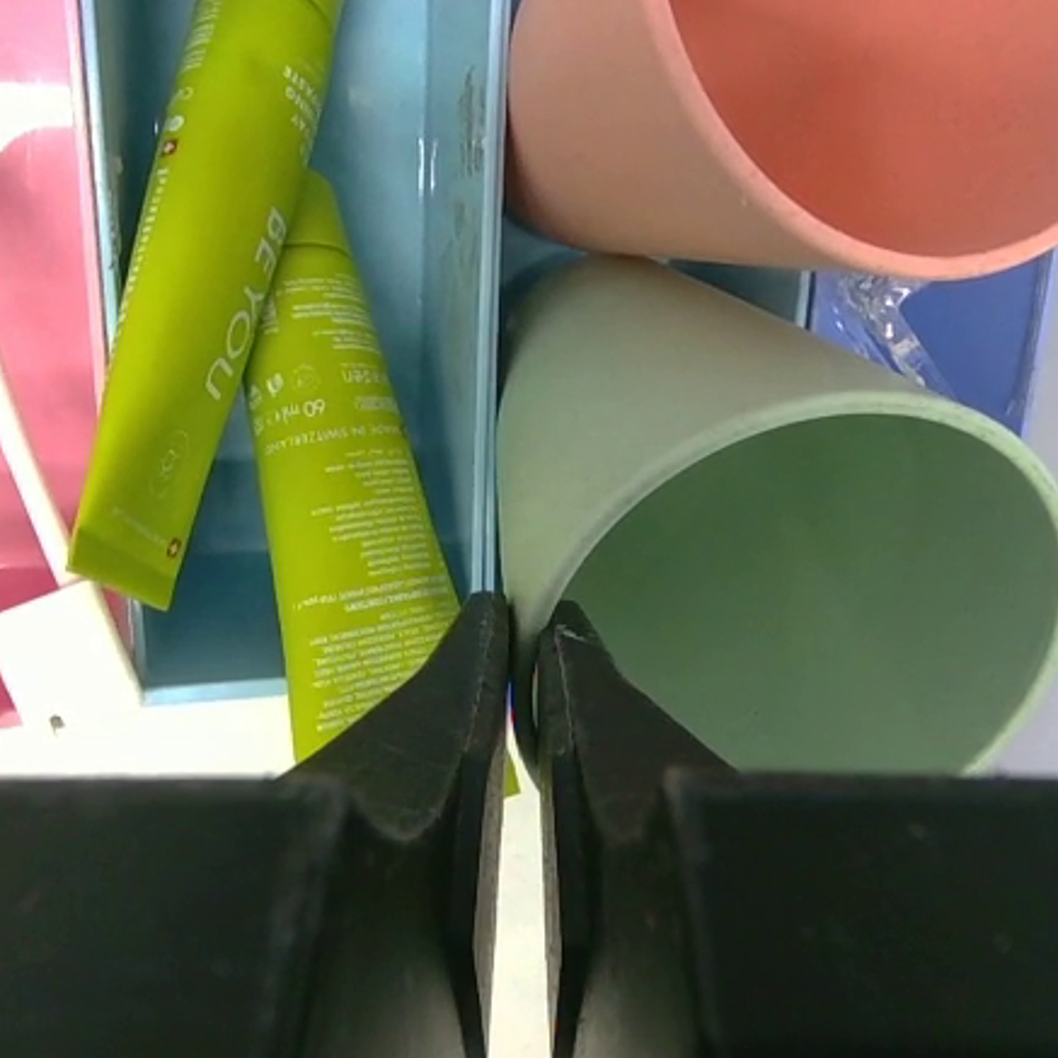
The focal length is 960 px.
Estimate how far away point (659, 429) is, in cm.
12.9
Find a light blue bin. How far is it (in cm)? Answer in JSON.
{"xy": [407, 153], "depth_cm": 24.5}
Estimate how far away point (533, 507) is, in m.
0.15
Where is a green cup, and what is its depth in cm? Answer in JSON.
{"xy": [817, 553], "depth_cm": 19.4}
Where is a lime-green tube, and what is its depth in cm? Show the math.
Position in the image: (236, 141)
Edges: (136, 234), (274, 272)
Apparent size = √((274 − 136)² + (272 − 234)²) = 143 px
True size ≈ 2.7 cm
Distance from the camera = focal length × true size ÷ apparent size = 960 × 2.7 ÷ 143 = 18.1 cm
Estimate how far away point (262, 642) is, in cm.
21.6
